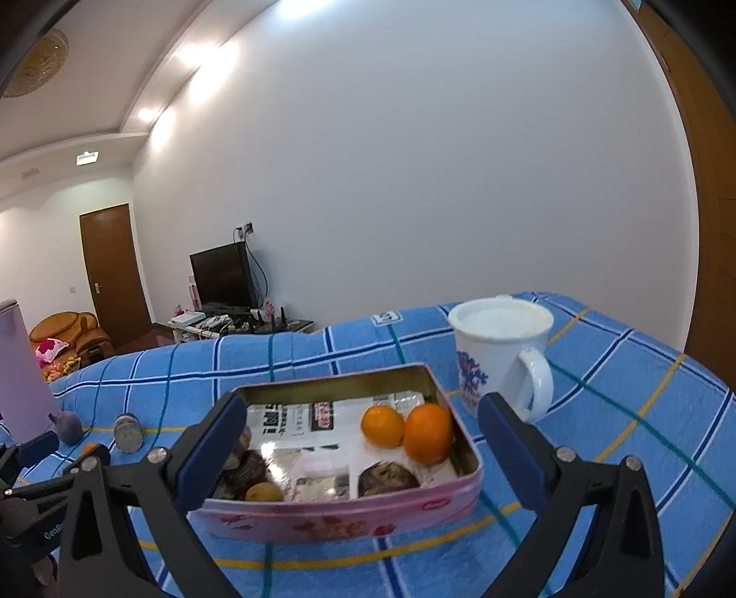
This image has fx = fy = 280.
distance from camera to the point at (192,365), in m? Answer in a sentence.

The depth of the point at (192,365) is 0.325 m.

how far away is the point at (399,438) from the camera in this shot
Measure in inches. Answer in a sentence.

The camera sees the point at (399,438) at a depth of 8.5 in.

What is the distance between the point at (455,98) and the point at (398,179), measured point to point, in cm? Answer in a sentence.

The Euclidean distance from the point at (455,98) to the point at (398,179) measures 47.2 cm.

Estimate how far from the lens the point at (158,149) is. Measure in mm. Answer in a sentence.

The point at (158,149) sits 2258 mm from the camera.

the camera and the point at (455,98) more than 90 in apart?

no

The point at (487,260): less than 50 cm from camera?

no

